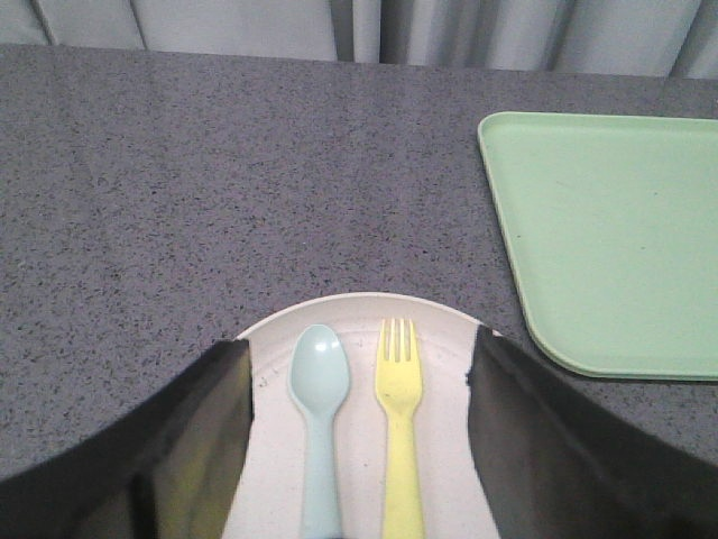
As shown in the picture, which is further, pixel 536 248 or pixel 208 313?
pixel 536 248

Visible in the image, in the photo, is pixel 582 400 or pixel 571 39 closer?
pixel 582 400

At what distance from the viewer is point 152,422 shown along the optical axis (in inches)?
3.15

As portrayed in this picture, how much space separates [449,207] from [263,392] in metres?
0.199

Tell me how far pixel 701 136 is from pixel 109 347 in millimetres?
506

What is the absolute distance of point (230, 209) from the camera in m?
0.400

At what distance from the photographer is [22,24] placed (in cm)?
54.8

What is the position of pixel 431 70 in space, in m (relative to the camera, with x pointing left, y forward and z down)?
(-0.073, 0.567, -0.179)

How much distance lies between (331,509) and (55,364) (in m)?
0.170

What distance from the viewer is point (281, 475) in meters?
0.268

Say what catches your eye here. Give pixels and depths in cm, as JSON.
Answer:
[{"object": "fork", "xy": [401, 431], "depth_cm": 27.8}, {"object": "pale blue spoon", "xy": [320, 427], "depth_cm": 28.0}, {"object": "plate", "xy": [359, 320], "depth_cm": 32.1}]

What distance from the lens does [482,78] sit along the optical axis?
1.842 feet

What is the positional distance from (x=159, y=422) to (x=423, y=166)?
1.274 ft

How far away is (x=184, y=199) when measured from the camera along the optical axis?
406 millimetres

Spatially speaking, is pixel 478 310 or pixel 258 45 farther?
pixel 258 45

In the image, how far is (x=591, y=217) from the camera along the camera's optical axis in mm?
411

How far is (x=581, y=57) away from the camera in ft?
1.943

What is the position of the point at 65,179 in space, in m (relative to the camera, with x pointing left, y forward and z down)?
(0.220, 0.415, -0.049)
